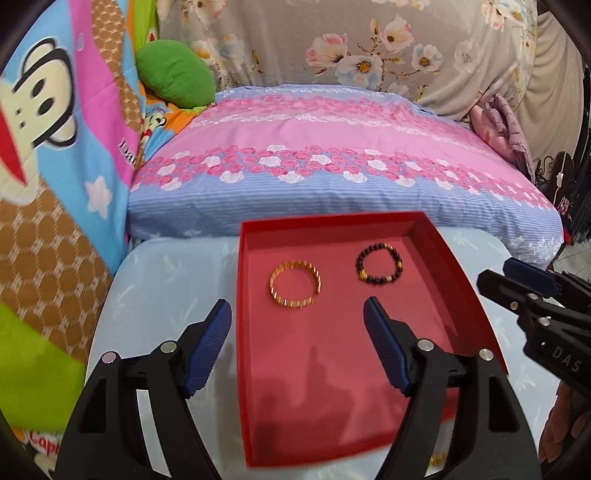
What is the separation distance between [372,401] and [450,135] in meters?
0.90

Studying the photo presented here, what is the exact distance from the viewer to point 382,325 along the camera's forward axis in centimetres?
8.7

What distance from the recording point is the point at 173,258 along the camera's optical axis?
271 millimetres

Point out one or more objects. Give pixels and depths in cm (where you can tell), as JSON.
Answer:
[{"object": "cartoon monkey blanket", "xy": [55, 129]}, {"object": "pale blue round table", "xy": [166, 273], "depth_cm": 25.4}, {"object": "gold bangle", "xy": [294, 283]}, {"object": "shallow red tray", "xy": [437, 271], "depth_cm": 24.5}, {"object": "green cushion", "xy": [177, 74], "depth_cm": 48.7}]

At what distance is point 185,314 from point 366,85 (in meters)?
1.10

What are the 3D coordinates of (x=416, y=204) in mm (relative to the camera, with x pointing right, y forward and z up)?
(196, 331, 57)

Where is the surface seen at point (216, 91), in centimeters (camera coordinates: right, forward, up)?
(-34.1, 78.8, 64.2)

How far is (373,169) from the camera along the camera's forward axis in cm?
37.2

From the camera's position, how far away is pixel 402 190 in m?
0.33

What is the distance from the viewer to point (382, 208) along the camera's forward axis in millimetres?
331

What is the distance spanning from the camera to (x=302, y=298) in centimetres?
23.7

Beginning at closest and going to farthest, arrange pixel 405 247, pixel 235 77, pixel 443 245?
pixel 443 245 → pixel 405 247 → pixel 235 77

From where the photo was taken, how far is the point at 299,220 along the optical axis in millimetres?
259

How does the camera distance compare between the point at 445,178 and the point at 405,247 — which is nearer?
the point at 405,247

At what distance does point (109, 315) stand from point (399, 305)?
1.160 feet

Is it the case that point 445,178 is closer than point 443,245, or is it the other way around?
point 443,245

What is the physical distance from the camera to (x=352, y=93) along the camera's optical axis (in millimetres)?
795

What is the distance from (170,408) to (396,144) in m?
0.58
